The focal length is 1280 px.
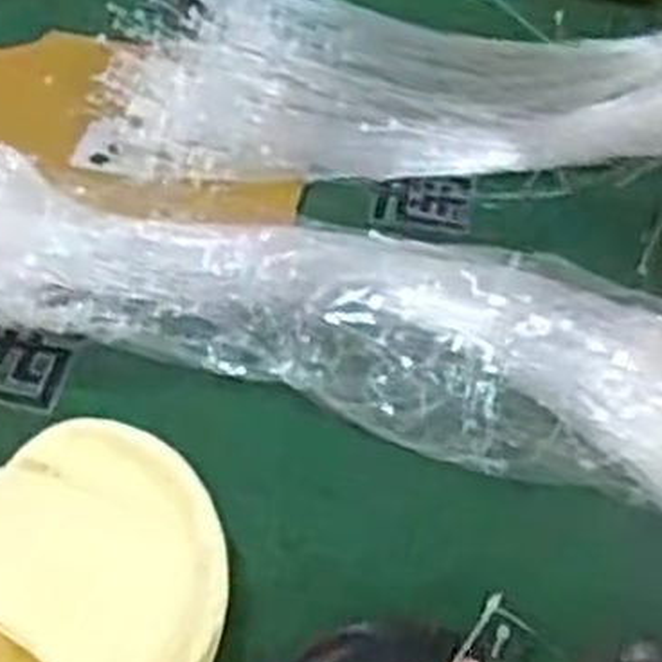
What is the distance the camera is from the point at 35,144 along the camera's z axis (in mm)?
736

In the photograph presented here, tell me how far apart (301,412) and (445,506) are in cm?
7.6

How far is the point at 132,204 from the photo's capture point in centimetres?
62.7

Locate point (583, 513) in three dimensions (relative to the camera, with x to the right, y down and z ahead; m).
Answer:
(0.105, 0.076, 0.543)

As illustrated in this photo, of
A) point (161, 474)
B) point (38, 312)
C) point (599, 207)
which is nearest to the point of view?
point (161, 474)

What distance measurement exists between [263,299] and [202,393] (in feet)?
0.191

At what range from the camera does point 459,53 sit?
31.48 inches

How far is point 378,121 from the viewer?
2.418 feet

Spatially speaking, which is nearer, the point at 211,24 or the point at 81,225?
the point at 81,225

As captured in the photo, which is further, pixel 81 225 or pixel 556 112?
pixel 556 112

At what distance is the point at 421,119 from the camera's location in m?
0.749

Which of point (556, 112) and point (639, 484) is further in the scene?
point (556, 112)

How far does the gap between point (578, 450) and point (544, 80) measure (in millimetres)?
301

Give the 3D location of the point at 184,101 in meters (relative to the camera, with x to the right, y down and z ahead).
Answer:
(-0.082, -0.127, 0.710)

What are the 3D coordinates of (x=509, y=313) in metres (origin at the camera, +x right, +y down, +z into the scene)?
(0.082, -0.008, 0.598)

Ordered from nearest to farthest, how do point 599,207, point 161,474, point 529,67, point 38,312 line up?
1. point 161,474
2. point 38,312
3. point 599,207
4. point 529,67

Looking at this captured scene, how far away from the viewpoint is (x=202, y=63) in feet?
2.416

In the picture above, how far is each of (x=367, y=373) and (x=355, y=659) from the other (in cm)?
15.7

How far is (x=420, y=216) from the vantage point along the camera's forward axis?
703 mm

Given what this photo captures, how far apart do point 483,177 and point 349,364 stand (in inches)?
7.27

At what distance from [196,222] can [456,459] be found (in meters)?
0.177

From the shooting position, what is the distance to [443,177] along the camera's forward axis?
72.4 cm

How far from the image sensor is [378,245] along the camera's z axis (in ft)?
2.069
